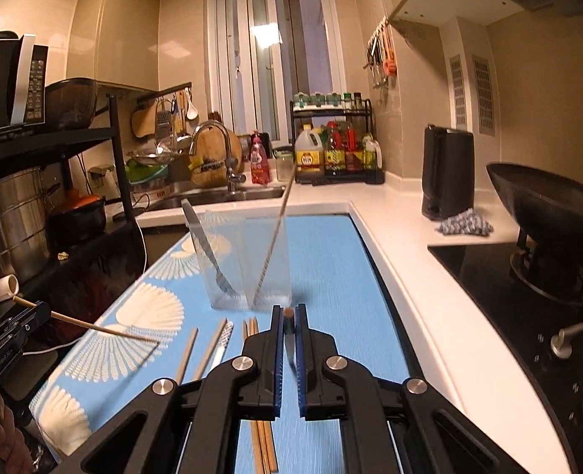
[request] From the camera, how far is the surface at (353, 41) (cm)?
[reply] About 108.9 cm
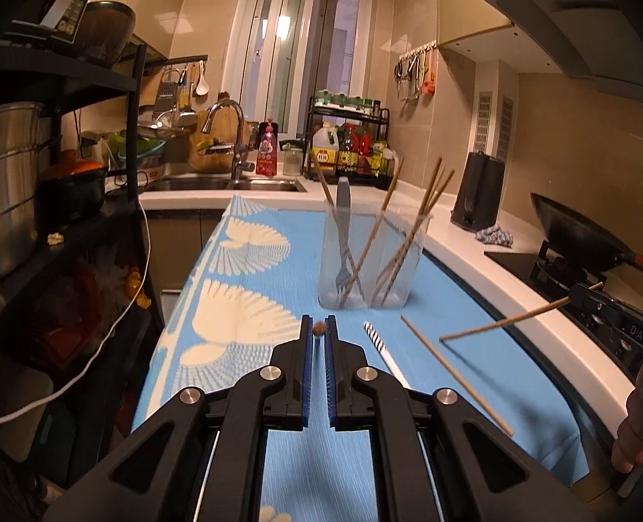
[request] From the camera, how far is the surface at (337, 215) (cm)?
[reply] About 31.9 cm
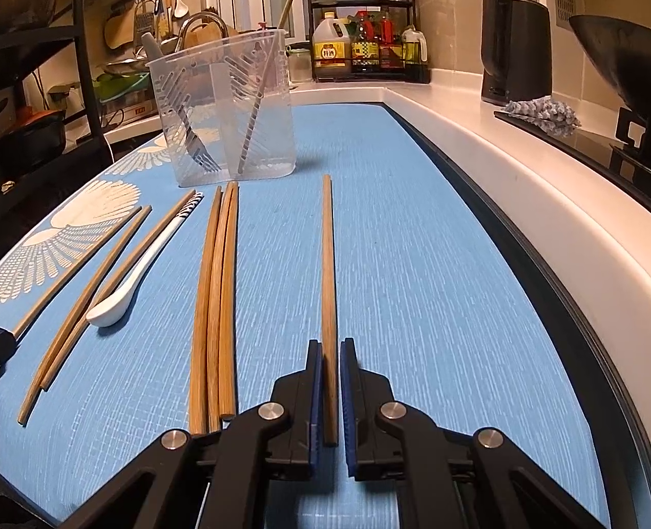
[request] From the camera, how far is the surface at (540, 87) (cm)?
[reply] About 42.4 cm
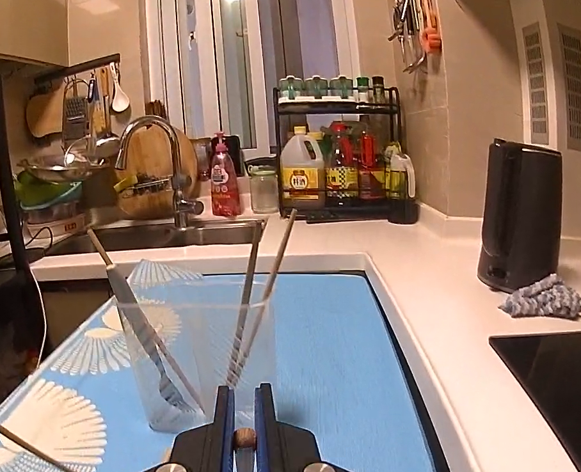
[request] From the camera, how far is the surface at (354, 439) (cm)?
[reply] About 35.2 cm
